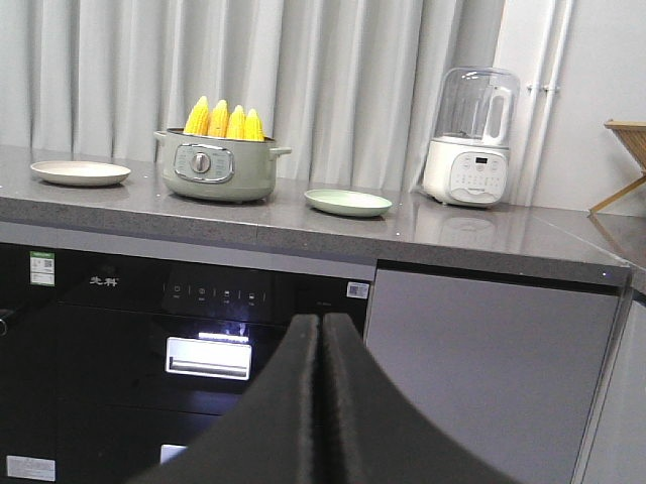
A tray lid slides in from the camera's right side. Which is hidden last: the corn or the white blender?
the corn

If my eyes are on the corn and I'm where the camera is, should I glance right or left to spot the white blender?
right

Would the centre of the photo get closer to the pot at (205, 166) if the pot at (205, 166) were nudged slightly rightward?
yes

